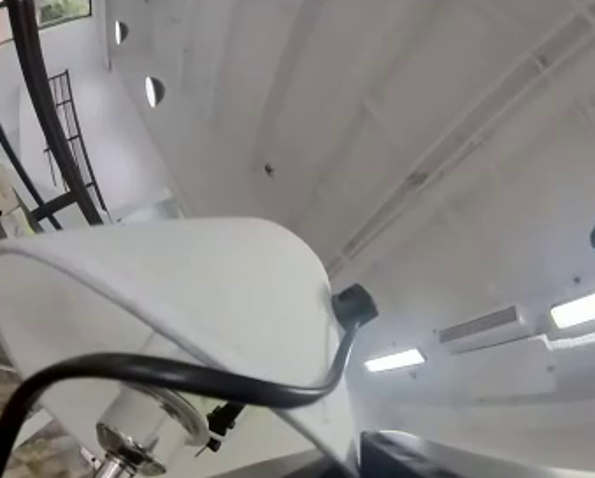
Compute the depth of the spot at (534, 436) in camera coordinates. Use feet. A rough figure will do. Reply in plain English.

Estimated at 5 ft.

Would you say the spot at (174, 125) or the spot at (573, 394) is farther from the camera? Reply in plain English.

The spot at (174, 125) is farther.

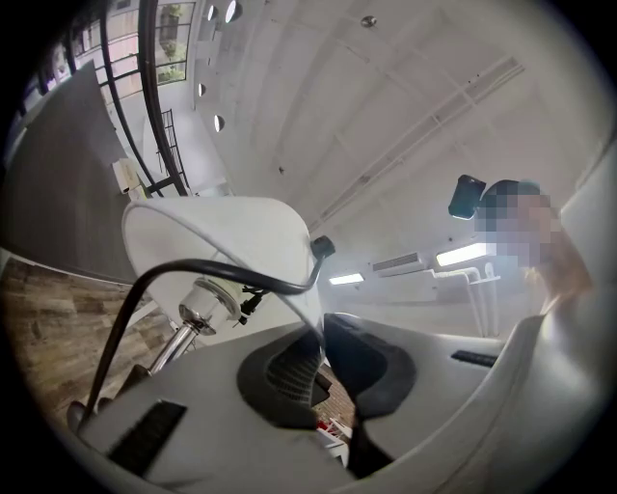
Compute the depth of the spot at (378, 246) in camera coordinates. Use feet. A rough figure will do. Reply in plain English.

Estimated at 9 ft.

Would you say the spot at (331, 115) or the spot at (229, 136) is farther from the camera? Reply in plain English.

The spot at (229, 136) is farther.

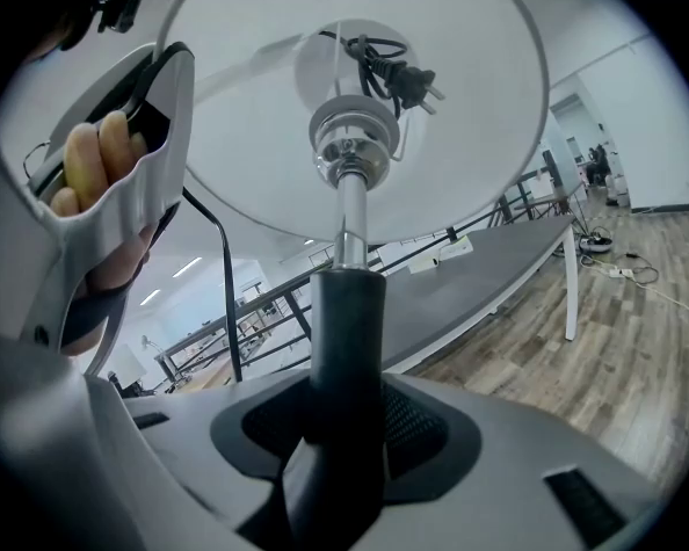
Compute the depth of the spot at (463, 262) in camera coordinates. Use feet. A rough figure will do. Reply in plain English.

Estimated at 2 ft.

Would you say the spot at (188, 301) or the spot at (274, 166) is farther from the camera? Reply in plain English.

The spot at (188, 301) is farther.

